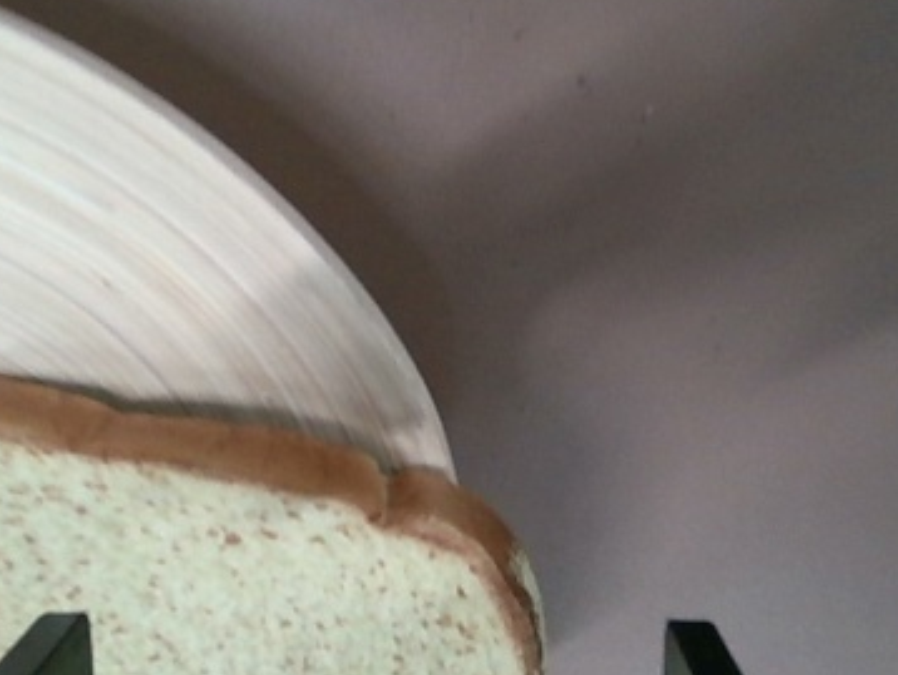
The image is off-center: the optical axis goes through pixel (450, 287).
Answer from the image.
In the camera frame (x right, y down, z forward), what are the coordinates of the bread if the origin is placed at the point where the gripper's fingertips meet? Use m.
(-0.018, 0.017, 0.046)
